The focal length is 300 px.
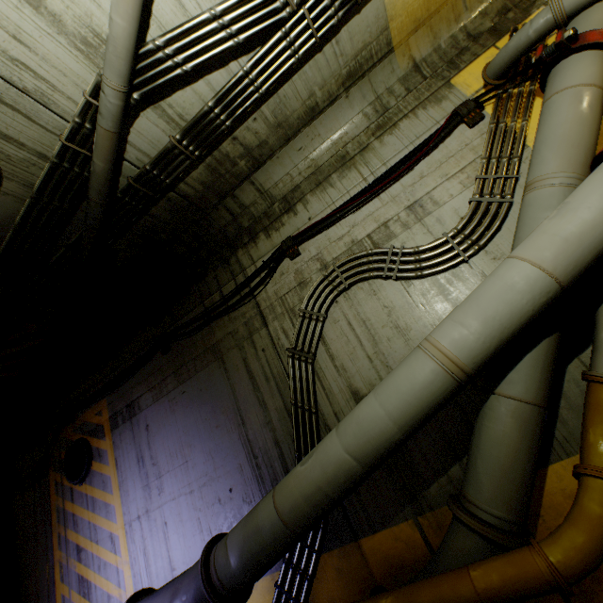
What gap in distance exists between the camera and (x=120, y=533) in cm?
512

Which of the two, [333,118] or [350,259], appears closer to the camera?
[350,259]

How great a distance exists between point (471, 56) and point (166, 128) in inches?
169

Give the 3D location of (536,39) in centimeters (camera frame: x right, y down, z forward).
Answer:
(252, -281, 323)

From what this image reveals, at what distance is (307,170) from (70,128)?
10.4 feet

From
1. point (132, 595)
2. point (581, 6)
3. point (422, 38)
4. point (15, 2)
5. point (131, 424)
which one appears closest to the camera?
point (15, 2)

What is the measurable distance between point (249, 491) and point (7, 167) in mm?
5089

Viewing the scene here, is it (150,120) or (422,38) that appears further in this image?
(422,38)

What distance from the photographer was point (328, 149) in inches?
194

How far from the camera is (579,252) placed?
7.23 ft

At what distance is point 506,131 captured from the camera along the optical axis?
149 inches

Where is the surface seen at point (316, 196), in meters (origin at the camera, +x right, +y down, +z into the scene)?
(0.24, -1.70, 4.87)

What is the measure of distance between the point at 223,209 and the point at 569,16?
15.9 ft

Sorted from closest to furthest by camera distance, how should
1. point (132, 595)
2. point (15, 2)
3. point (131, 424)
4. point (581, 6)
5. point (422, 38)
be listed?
1. point (15, 2)
2. point (581, 6)
3. point (132, 595)
4. point (422, 38)
5. point (131, 424)

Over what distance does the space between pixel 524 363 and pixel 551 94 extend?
272 cm

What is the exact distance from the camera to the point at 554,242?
2270 mm

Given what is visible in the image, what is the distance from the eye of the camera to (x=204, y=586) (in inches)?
111

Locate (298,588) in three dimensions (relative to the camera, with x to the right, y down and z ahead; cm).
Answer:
(-4, 342, 359)

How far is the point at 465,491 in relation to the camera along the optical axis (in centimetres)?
265

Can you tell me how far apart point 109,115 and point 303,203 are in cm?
273

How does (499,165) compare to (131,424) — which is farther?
(131,424)

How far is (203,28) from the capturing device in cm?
315

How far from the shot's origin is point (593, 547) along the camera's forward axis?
1.96m
